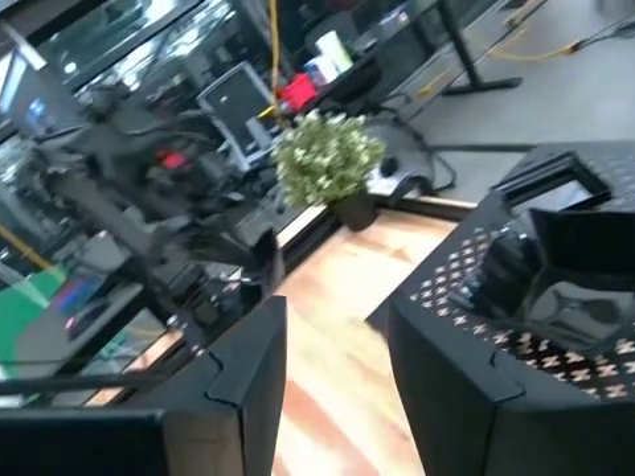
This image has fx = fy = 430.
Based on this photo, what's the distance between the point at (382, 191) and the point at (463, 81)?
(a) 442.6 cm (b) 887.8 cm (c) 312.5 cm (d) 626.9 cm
(c) 312.5 cm
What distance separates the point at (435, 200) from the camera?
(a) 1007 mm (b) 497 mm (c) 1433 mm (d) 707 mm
(d) 707 mm
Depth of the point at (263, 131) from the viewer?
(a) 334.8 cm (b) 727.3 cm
(a) 334.8 cm
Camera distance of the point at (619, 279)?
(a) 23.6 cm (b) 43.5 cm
(a) 23.6 cm
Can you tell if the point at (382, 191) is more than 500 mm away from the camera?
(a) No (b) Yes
(b) Yes
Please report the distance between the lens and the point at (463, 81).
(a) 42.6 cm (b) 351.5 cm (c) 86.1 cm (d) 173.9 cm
(b) 351.5 cm
